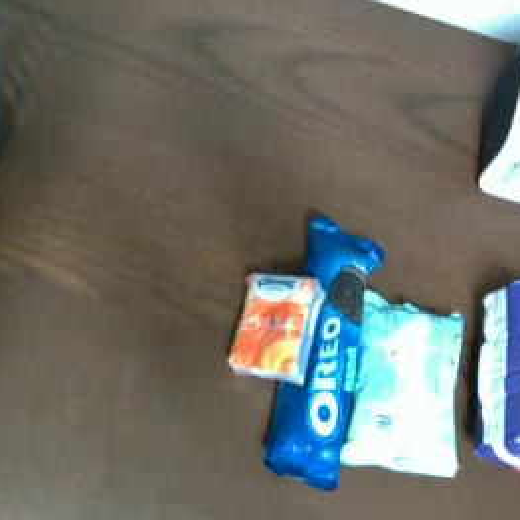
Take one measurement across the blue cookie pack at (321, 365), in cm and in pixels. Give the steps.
True span ≈ 18.6 cm
Edge pixels: (299, 478), (348, 234)
Apparent span = sqrt((348 - 299)^2 + (478 - 234)^2) = 249 px
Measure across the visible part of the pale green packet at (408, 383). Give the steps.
True span ≈ 11.3 cm
Edge pixels: (398, 469), (418, 310)
Apparent span = sqrt((418 - 398)^2 + (469 - 310)^2) = 160 px
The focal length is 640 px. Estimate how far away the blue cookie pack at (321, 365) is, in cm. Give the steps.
Distance from the camera = focal length * true span / apparent span = 640 * 18.6 / 249 = 47.8 cm
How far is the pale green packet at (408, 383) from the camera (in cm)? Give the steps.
Distance from the camera = focal length * true span / apparent span = 640 * 11.3 / 160 = 45.2 cm
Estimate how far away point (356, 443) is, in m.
0.444
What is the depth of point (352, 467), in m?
0.465
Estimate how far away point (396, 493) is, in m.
0.463
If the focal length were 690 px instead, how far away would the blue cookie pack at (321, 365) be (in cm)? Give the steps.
Distance from the camera = focal length * true span / apparent span = 690 * 18.6 / 249 = 51.5 cm
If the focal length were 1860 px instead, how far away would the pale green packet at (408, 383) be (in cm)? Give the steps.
Distance from the camera = focal length * true span / apparent span = 1860 * 11.3 / 160 = 131.4 cm
